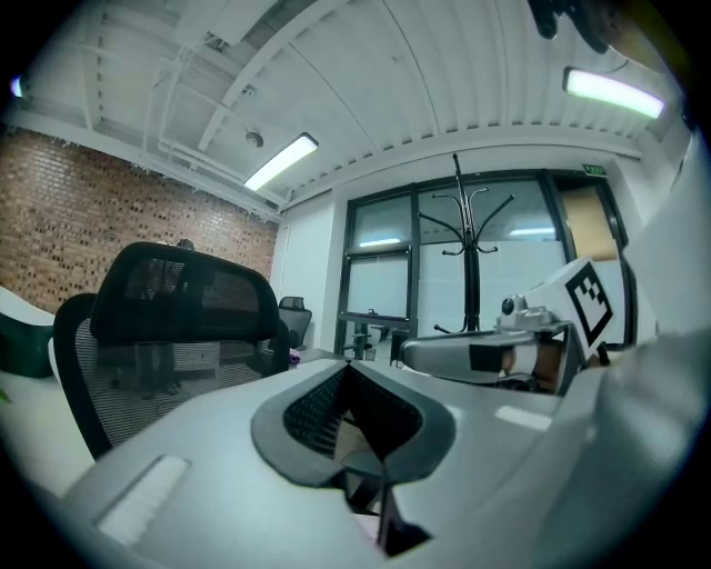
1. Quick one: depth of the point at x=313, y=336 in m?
1.94 m
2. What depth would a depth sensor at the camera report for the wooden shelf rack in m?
no wooden shelf rack in view
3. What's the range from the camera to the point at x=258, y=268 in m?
2.59 m
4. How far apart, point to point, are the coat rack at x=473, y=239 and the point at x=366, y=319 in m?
1.53 m
